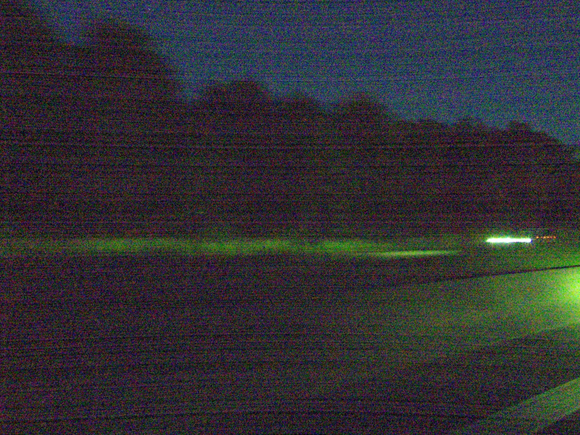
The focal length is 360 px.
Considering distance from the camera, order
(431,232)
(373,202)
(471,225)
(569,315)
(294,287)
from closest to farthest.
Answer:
(294,287) → (569,315) → (373,202) → (431,232) → (471,225)

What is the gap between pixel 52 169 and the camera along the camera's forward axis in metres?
24.3

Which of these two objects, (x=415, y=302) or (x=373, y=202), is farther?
(x=373, y=202)

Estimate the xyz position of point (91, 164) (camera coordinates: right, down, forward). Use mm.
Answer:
(-11772, -3043, 21700)

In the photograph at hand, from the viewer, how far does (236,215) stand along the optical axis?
86.6 feet

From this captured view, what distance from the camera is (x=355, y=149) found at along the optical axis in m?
30.0

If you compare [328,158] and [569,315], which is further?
[328,158]

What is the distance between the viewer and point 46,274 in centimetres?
273

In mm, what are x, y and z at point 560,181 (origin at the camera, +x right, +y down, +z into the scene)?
(35695, -4516, 45693)

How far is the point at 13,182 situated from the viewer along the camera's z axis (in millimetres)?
21331

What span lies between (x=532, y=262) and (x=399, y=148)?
27.1 m

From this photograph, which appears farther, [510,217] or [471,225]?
[510,217]

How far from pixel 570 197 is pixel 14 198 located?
56804 millimetres

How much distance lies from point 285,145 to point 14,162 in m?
16.9

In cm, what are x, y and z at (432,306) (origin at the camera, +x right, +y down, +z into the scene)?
(162, 97, 400)

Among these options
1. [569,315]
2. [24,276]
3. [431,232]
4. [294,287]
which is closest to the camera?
[24,276]

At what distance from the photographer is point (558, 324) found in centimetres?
500

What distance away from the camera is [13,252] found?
3.07 m

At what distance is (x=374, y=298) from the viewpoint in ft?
12.0

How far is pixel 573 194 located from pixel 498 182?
17469mm

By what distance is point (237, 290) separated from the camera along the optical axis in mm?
3122

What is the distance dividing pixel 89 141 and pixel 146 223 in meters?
6.14

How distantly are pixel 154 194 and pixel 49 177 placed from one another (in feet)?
21.5
